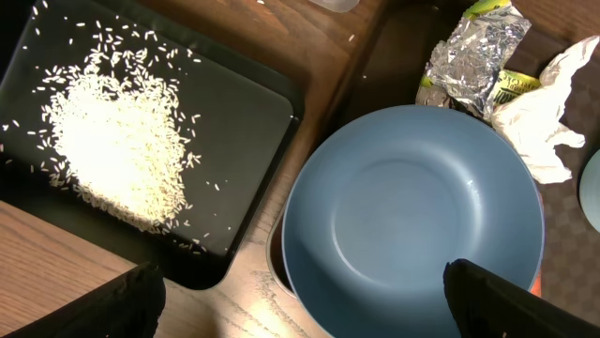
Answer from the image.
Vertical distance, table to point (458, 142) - 3.0 centimetres.
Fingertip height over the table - 18.6 centimetres.
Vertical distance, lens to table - 27.8 centimetres.
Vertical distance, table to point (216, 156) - 0.0 centimetres.
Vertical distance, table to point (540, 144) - 4.0 centimetres.
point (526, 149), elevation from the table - 3.7 centimetres.
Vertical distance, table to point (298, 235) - 3.0 centimetres.
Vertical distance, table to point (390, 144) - 1.7 centimetres.
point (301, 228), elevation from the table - 2.8 centimetres.
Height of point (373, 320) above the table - 2.1 centimetres.
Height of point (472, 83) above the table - 3.2 centimetres.
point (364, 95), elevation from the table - 0.0 centimetres.
